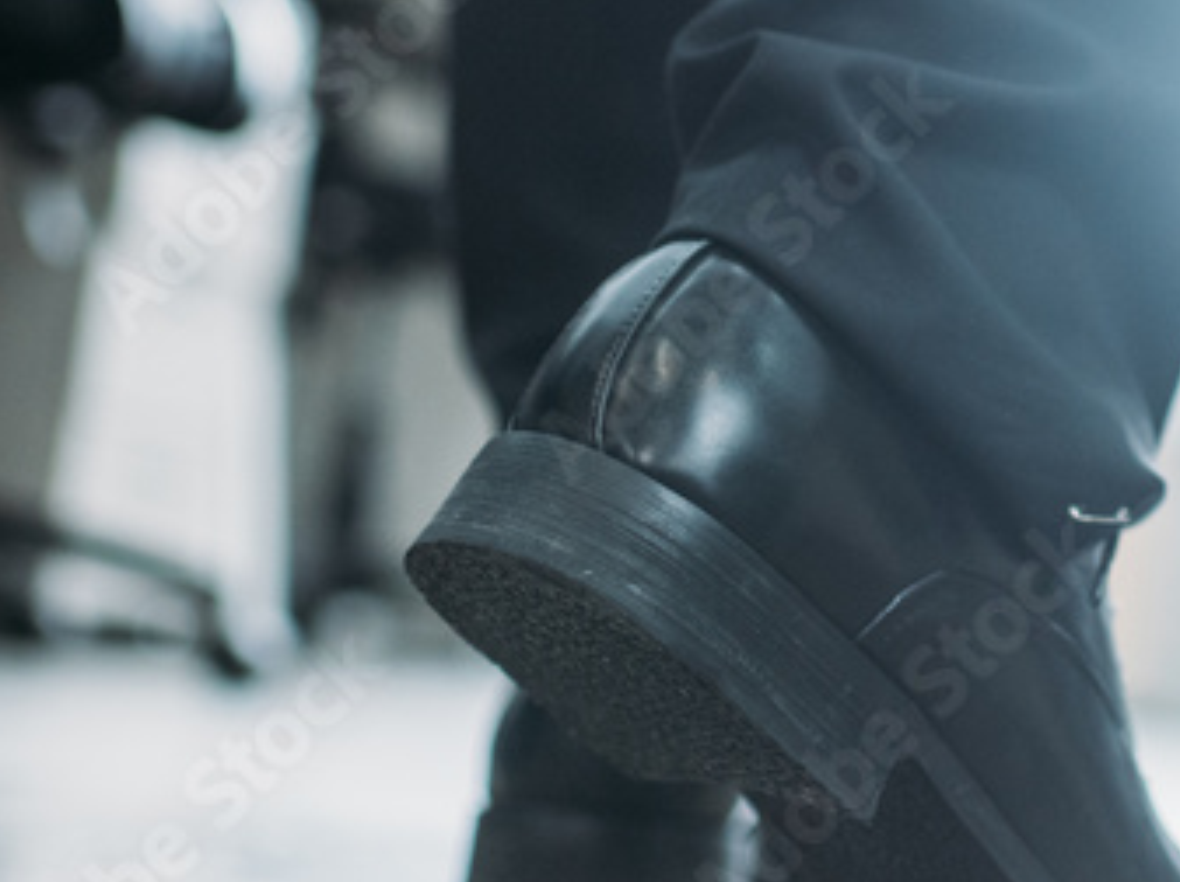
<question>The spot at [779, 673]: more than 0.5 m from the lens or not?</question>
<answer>Yes</answer>
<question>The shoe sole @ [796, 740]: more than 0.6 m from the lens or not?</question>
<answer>Yes</answer>
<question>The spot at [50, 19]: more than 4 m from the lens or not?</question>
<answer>No</answer>
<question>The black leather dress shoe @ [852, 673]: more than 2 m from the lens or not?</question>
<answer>No</answer>
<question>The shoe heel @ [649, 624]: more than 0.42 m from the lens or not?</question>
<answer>Yes</answer>
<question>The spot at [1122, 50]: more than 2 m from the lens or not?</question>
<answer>No</answer>
